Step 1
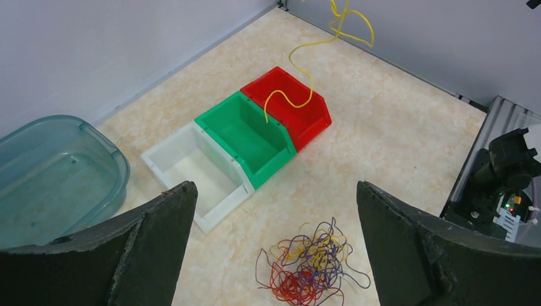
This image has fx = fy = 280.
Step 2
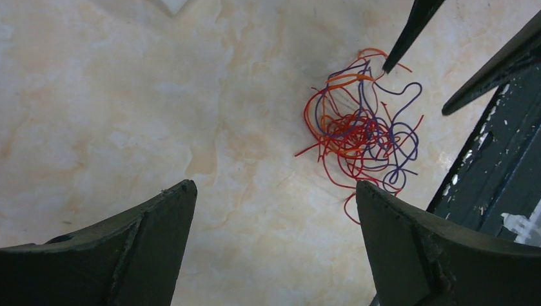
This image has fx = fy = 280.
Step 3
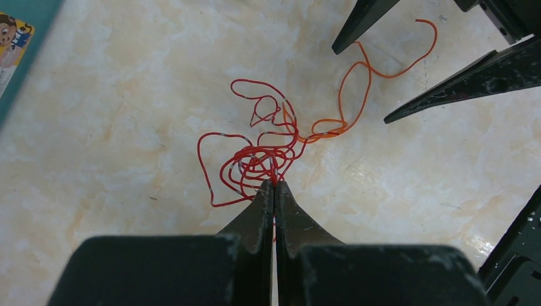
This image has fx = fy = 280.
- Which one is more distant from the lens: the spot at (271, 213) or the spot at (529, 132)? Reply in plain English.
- The spot at (529, 132) is farther.
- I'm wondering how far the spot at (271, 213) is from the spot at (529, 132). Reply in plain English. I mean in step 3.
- About 296mm.
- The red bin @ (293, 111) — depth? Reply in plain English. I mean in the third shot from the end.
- I'd say 676mm.
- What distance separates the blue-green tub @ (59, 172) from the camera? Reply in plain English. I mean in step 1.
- Approximately 569mm.
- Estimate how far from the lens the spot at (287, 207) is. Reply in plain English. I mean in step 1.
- It's 551mm away.
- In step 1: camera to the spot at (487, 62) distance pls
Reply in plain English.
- 700mm or so.
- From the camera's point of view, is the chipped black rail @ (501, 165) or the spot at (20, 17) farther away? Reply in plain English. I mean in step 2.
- The farther one is the chipped black rail @ (501, 165).
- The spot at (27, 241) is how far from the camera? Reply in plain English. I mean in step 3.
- Depth: 303mm.
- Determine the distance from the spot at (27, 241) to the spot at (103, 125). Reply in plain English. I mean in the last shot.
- Looks like 154mm.
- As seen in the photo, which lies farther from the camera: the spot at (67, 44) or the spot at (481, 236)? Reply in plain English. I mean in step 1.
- The more distant is the spot at (67, 44).
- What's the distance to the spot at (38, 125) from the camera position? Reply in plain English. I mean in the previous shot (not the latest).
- I'd estimate 251mm.
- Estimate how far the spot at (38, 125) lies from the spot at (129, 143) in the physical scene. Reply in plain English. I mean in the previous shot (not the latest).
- My estimate is 79mm.
